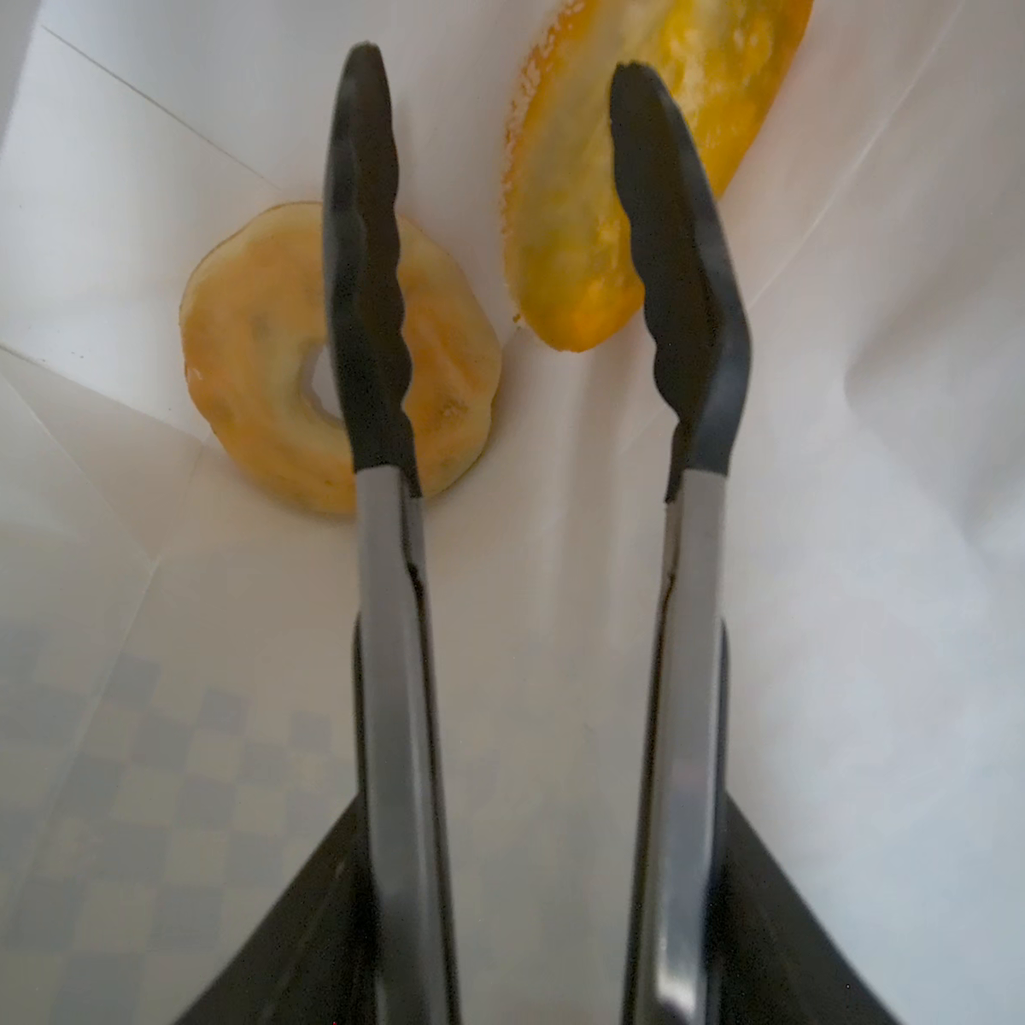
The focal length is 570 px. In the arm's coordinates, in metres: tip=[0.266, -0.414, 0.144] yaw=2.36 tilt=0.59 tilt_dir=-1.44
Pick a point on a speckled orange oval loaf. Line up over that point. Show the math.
Speckled orange oval loaf: pixel (718, 48)
Where the gripper would land: (534, 827)
Offset right in the image ~ 0.010 m
Offset up in the image ~ 0.151 m
Image right, in the arm's axes = (cos(yaw), sin(yaw)) = (cos(2.36), sin(2.36)) = (-0.710, 0.704)
Image up, in the arm's axes = (-sin(yaw), cos(yaw)) = (-0.704, -0.710)
Move = offset right * image right + offset up * image up = 0.010 * (-0.710, 0.704) + 0.151 * (-0.704, -0.710) = (-0.113, -0.100) m
New position = tip + move = (0.266, -0.414) + (-0.113, -0.100) = (0.153, -0.514) m
Length of the move = sqrt((-0.113)**2 + (-0.100)**2) = 0.151 m
Lined up already (within 0.02 m)? 0.151 >= 0.02, so no
